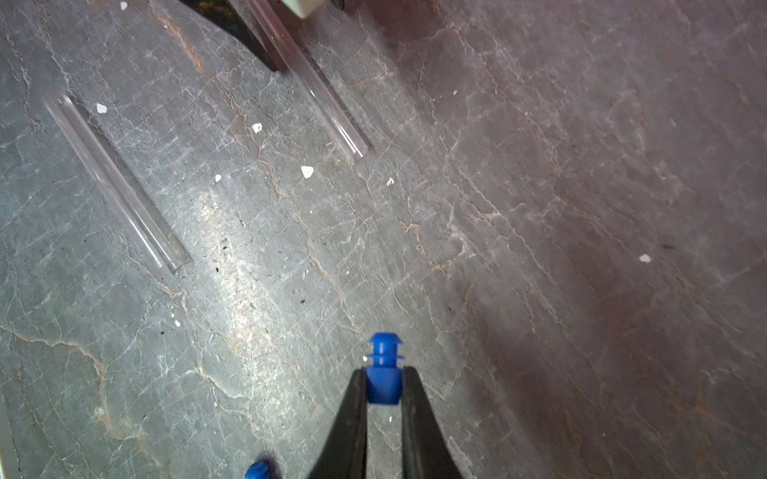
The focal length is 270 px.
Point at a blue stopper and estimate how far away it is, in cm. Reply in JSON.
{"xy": [384, 375], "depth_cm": 8.9}
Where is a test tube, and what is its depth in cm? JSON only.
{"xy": [166, 255], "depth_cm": 18.3}
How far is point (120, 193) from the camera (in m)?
0.188
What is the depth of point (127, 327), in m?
0.179
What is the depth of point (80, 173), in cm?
19.2
